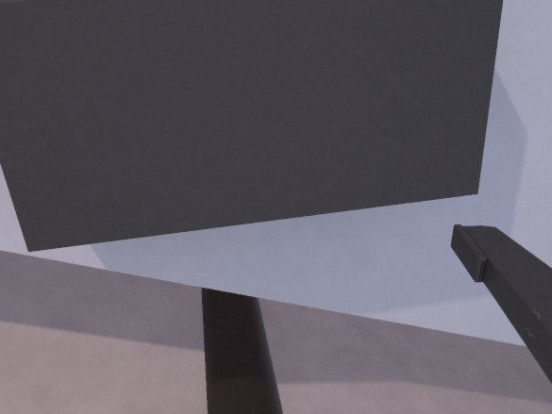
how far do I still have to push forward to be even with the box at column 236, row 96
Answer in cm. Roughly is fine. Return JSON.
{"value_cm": 13}

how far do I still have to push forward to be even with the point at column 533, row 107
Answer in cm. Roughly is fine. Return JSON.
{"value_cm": 22}

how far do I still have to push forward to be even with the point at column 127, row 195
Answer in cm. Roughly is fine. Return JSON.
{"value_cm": 12}

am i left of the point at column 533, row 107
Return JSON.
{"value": true}

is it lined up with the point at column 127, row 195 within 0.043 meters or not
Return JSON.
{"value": false}

